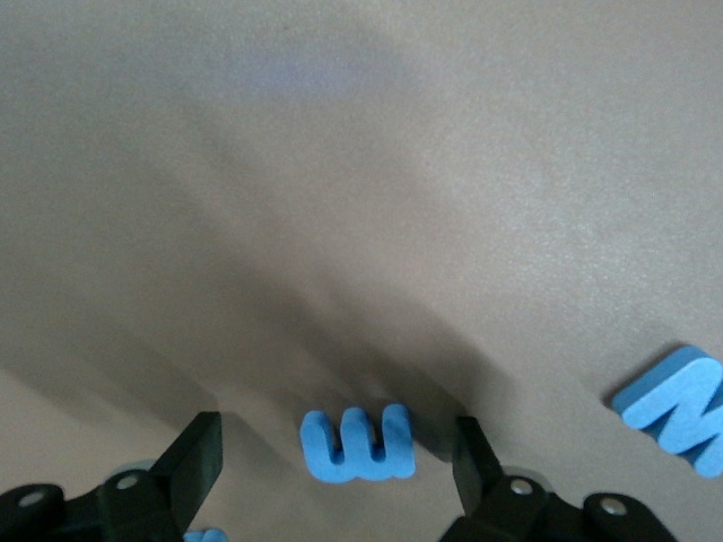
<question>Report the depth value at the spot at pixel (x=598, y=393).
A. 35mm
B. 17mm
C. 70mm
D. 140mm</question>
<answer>D</answer>
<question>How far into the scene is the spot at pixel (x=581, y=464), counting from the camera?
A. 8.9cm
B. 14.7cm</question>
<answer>B</answer>
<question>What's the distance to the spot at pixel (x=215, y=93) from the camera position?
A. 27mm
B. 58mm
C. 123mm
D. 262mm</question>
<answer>C</answer>
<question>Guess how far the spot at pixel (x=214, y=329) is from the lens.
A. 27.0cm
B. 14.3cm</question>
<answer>B</answer>
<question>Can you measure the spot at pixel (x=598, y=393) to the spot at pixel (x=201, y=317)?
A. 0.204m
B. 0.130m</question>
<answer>B</answer>
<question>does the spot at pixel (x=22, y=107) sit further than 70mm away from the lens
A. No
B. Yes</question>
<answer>B</answer>
